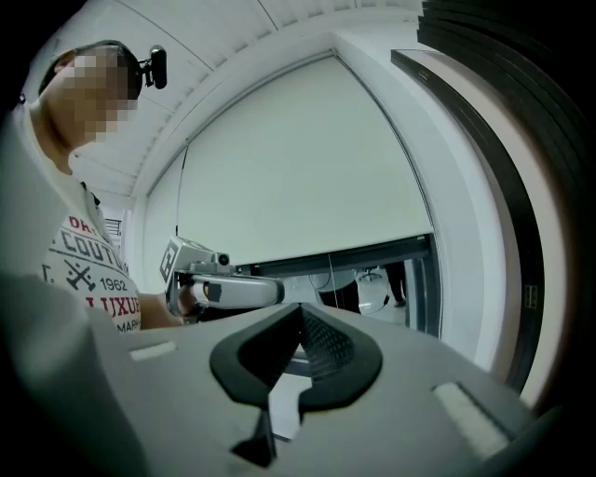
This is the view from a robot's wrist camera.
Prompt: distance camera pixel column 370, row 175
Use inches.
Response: Looks like 22.1 inches.

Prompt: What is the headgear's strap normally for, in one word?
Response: Securing

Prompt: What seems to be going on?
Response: A person appears to be holding up a hand-held gripper device indoors.

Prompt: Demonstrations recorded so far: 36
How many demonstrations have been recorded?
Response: 36 demonstrations

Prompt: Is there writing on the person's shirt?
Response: Yes, there is.

